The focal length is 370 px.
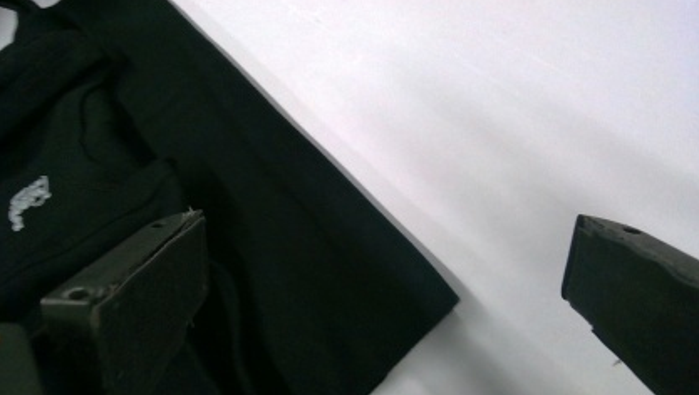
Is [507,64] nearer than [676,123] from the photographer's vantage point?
No

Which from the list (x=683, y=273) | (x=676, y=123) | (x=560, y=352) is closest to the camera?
(x=683, y=273)

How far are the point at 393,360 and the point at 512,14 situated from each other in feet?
0.582

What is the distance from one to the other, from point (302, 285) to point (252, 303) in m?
0.022

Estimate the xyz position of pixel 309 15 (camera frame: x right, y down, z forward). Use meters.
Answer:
(-0.024, -0.109, 0.217)

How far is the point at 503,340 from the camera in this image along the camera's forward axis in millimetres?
132

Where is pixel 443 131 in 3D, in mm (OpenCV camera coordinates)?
(44, -31, 170)

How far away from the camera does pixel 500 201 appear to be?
0.151m

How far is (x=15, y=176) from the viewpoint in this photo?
0.205 meters

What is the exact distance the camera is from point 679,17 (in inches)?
6.55

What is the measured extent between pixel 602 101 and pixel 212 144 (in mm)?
186

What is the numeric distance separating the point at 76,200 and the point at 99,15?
171mm

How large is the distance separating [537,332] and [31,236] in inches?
9.08

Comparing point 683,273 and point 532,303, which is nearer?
point 683,273

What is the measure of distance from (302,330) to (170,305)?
0.254 feet

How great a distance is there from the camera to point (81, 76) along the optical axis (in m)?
0.212

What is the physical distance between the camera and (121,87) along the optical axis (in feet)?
0.739

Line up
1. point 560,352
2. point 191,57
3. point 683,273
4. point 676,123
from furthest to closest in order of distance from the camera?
point 191,57 > point 676,123 > point 560,352 > point 683,273

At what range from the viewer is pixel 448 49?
0.187 meters

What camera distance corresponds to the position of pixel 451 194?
0.157 meters

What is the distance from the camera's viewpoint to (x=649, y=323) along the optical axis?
2.77 inches

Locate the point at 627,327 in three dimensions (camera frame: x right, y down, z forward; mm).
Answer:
(58, 27, 75)

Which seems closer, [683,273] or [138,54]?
[683,273]
